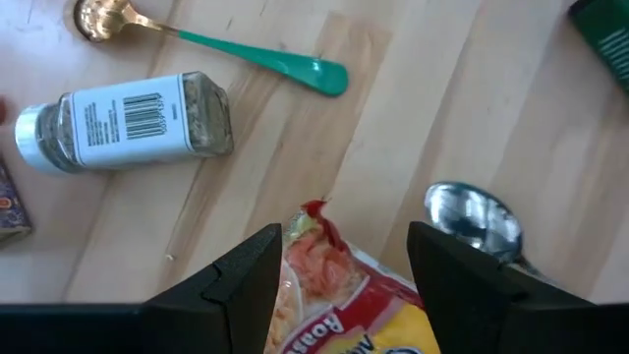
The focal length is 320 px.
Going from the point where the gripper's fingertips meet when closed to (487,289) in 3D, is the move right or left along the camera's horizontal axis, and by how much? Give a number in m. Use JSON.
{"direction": "right", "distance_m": 0.025}

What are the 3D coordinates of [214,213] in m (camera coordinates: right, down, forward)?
(-0.066, 0.022, 0.205)

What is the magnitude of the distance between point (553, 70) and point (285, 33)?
6.53 inches

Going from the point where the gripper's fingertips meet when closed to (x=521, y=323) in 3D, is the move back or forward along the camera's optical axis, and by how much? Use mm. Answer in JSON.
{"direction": "back", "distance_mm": 54}

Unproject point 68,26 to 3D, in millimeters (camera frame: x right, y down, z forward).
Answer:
(-166, -103, 210)

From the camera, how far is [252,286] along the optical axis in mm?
72

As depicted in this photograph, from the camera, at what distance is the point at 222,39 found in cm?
20.3

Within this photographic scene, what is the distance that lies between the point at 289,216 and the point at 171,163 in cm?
8.5

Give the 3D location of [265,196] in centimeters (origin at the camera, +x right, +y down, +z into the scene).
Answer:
(-3.3, 1.0, 20.2)

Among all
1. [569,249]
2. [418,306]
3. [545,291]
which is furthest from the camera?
[569,249]

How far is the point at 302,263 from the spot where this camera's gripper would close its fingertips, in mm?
55

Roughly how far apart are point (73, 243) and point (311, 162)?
0.558 ft

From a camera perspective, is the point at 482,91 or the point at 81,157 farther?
the point at 482,91

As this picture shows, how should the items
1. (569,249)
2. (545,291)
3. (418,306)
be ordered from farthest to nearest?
(569,249), (418,306), (545,291)

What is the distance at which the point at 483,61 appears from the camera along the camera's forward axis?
0.19 meters

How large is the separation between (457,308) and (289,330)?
0.10 m

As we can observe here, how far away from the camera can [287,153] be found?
0.20 m

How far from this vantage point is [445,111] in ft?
0.64

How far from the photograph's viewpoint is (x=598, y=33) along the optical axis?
0.18 m

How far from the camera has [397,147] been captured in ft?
0.64

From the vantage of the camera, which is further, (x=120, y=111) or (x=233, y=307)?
(x=120, y=111)

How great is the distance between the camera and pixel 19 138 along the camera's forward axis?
0.547ft

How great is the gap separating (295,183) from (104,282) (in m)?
0.14

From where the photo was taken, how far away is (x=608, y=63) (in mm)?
184

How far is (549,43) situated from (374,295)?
0.18 metres

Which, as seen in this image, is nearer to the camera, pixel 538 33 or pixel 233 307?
pixel 233 307

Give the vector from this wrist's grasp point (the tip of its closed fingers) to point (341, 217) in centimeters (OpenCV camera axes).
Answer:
(0.5, 0.4, 8.9)
